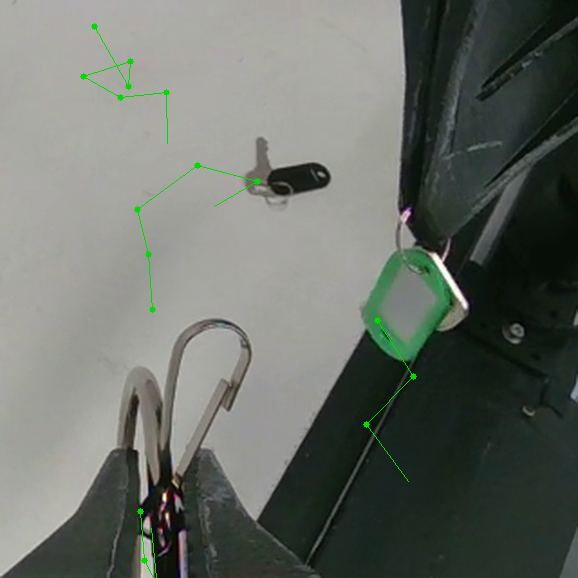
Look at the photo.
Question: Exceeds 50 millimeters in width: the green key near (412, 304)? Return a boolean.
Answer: False

